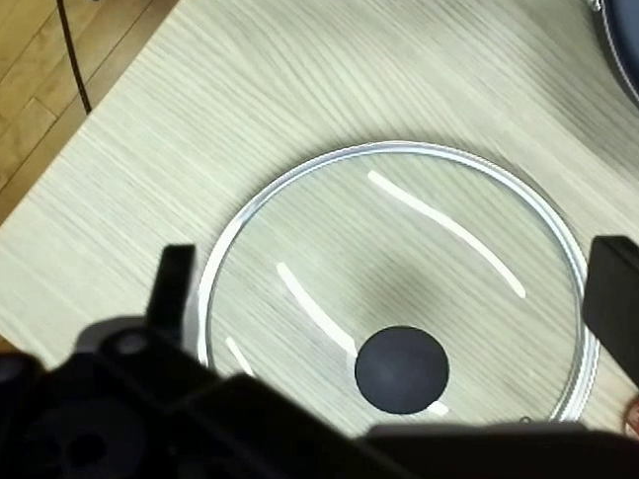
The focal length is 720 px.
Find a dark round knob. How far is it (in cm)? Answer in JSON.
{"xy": [402, 359], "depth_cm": 43.7}
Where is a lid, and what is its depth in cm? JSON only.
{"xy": [393, 282], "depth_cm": 51.1}
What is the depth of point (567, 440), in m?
0.10
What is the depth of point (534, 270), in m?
0.50
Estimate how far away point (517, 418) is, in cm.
52.6
